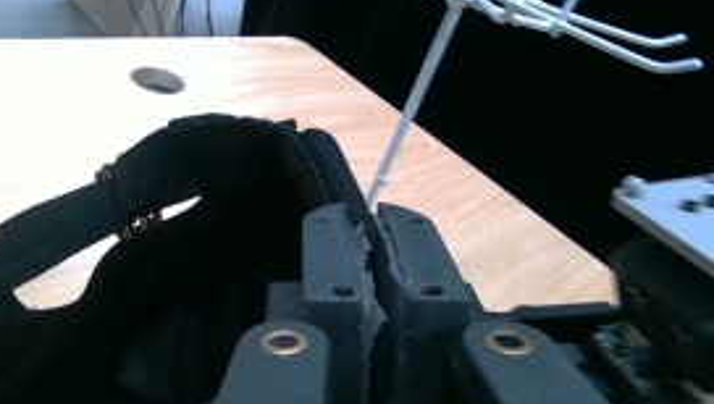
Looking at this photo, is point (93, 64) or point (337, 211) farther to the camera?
point (93, 64)

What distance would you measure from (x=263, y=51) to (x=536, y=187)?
821mm

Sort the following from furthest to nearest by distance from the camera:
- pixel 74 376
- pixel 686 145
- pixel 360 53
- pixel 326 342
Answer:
1. pixel 360 53
2. pixel 686 145
3. pixel 74 376
4. pixel 326 342

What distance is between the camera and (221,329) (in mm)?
193

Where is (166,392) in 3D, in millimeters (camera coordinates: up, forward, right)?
(-70, 200, -70)

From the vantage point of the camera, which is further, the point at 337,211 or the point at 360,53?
the point at 360,53

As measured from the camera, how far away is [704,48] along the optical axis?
1.076 metres

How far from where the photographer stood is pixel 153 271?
0.187 metres

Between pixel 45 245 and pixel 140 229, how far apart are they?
2.9 cm

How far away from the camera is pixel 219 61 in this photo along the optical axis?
0.587 metres

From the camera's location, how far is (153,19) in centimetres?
162.1

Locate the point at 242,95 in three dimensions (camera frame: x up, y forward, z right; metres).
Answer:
(0.102, 0.543, -0.111)

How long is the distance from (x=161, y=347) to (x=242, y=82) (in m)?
0.410

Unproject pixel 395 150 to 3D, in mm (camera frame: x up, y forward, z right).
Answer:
(27, 310, 19)

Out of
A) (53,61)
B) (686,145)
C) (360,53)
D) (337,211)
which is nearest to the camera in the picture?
(337,211)

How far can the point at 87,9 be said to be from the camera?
1.822 metres

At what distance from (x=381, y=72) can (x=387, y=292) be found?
134.3 centimetres

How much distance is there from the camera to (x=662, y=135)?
3.736 feet

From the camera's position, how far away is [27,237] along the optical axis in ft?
0.544

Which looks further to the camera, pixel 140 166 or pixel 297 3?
pixel 297 3

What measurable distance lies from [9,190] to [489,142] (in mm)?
1131

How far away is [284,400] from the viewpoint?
6.1 centimetres

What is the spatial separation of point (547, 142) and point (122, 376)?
1.178 metres
